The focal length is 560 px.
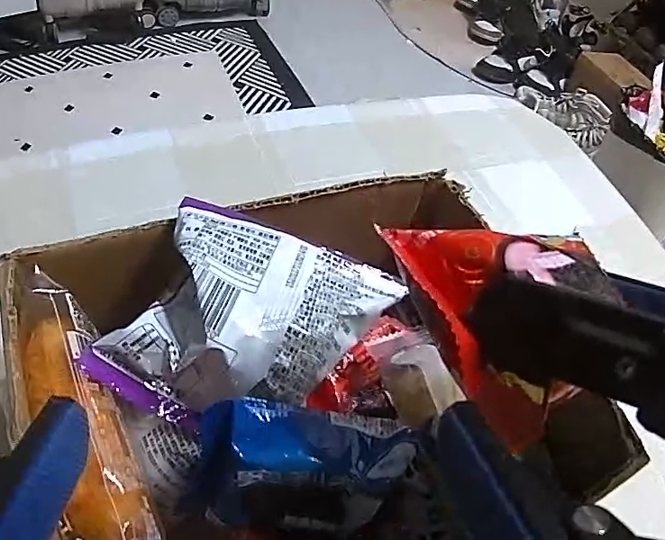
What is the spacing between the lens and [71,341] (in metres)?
0.209

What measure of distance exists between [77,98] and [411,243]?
1448 mm

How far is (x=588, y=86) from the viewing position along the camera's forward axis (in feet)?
5.597

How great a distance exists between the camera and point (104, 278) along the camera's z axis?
0.241 meters

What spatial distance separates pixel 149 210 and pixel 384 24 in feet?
5.899

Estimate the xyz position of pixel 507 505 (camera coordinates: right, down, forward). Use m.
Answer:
(0.033, 0.043, 0.092)

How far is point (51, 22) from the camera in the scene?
1.531 metres

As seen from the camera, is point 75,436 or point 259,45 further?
point 259,45

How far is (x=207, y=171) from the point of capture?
437 millimetres

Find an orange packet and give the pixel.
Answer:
(99, 477)

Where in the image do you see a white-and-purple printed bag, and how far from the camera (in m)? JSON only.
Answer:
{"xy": [279, 297], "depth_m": 0.213}

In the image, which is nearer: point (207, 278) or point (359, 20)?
point (207, 278)

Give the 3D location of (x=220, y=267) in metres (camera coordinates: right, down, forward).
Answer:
(-0.043, -0.001, 0.210)

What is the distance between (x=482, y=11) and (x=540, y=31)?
0.303m

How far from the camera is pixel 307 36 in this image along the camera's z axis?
1.768 m

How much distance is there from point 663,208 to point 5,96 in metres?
1.790

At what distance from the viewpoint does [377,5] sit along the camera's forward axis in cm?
205.2

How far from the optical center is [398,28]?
1923mm

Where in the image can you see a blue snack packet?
(306, 459)

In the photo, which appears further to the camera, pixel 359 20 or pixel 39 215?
pixel 359 20
